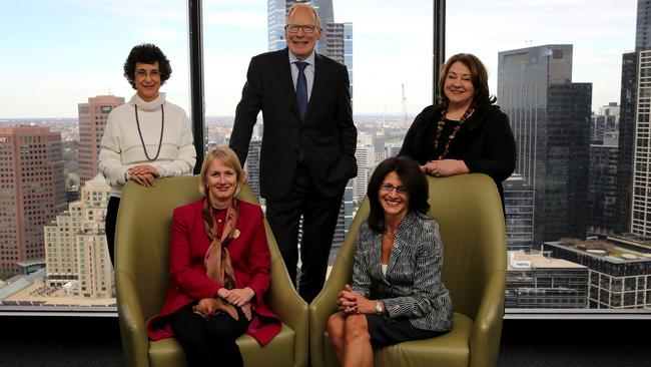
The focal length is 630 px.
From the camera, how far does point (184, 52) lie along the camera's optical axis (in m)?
3.48

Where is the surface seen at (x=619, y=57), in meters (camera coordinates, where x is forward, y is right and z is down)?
(3.48, 1.62, -0.69)

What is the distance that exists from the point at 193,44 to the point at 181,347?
1.80 m

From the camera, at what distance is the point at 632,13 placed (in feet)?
11.3

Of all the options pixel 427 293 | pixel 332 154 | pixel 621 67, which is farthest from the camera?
pixel 621 67

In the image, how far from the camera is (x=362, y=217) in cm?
269

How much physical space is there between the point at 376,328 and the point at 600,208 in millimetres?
1889

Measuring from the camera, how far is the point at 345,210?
3.55 metres

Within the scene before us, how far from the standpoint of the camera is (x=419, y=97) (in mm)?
3527

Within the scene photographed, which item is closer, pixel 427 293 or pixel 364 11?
pixel 427 293

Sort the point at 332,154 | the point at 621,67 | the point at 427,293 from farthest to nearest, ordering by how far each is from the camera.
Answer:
the point at 621,67 → the point at 332,154 → the point at 427,293

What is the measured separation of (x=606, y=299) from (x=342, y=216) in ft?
5.11

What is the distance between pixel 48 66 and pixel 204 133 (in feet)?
3.11

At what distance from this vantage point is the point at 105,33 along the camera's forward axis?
3480mm

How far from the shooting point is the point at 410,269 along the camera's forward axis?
93.6 inches

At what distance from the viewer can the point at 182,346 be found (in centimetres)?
226

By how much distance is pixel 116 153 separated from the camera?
2824 millimetres

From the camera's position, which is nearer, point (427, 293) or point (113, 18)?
point (427, 293)

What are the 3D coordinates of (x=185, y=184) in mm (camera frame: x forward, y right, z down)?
(2736, -605, 2)

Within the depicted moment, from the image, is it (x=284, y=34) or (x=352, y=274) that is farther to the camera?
(x=284, y=34)

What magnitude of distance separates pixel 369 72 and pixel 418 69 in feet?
0.90

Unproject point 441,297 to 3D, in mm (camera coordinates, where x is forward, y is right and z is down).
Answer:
(2375, 435, 427)

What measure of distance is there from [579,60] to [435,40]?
2.62ft
